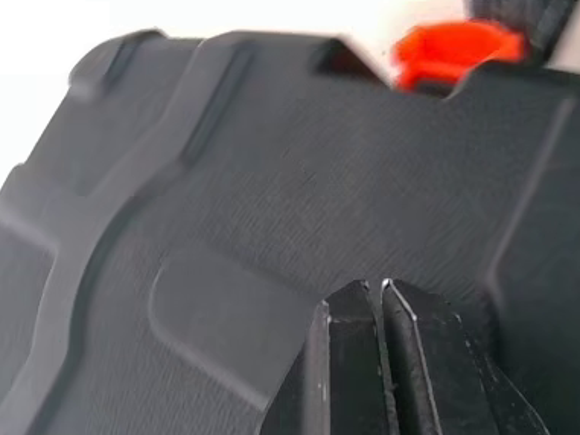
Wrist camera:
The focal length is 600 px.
A string stretched from the surface at <449, 359> to the surface at <181, 241> would measure 8.1 cm.
The surface at <236, 277> sits 12.5 cm from the camera.
Seen from the camera, the surface at <26, 419> lies at a depth of 14.4 cm.
The camera sees the surface at <291, 178> at a depth of 12.9 cm.
The surface at <489, 49> appears at a camera distance of 13.7 cm.
The surface at <449, 359> has a depth from the camera of 7.1 cm.
The z-distance from the camera to the surface at <181, 241> is 13.9 cm.
The z-distance from the camera to the surface at <201, 307> is 12.6 cm.
